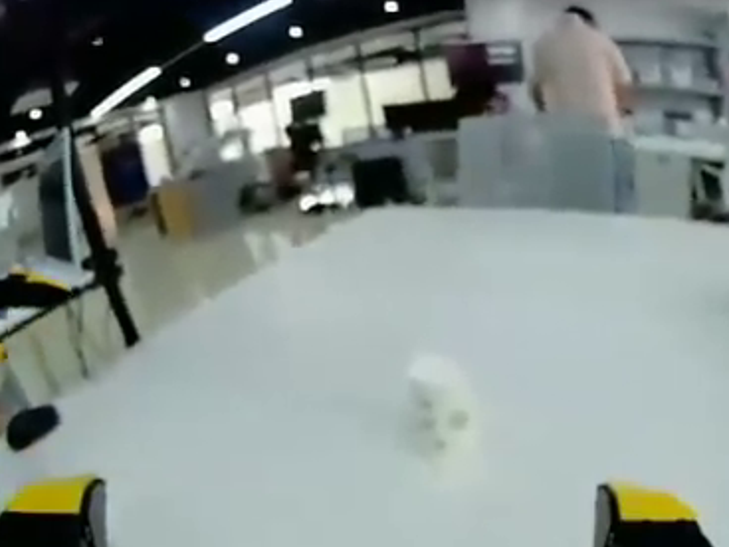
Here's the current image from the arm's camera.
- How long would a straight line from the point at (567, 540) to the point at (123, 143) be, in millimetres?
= 6513
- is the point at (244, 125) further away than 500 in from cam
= No.
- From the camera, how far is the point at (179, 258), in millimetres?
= 4417
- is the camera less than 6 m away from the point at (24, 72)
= Yes.
